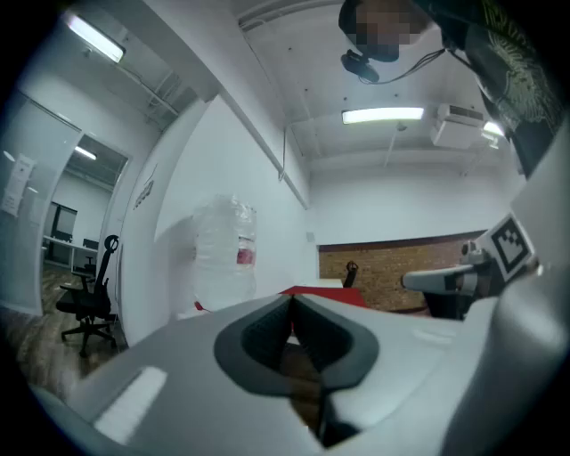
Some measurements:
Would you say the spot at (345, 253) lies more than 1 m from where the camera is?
yes
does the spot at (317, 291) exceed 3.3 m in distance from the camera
no
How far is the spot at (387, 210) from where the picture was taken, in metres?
I'd estimate 2.09 m.
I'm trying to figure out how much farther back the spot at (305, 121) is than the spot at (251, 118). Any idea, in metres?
The gap is 0.70 m.
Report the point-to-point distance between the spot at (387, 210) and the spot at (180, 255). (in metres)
I'd say 2.83 m.
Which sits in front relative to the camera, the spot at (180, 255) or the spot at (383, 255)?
The spot at (180, 255).
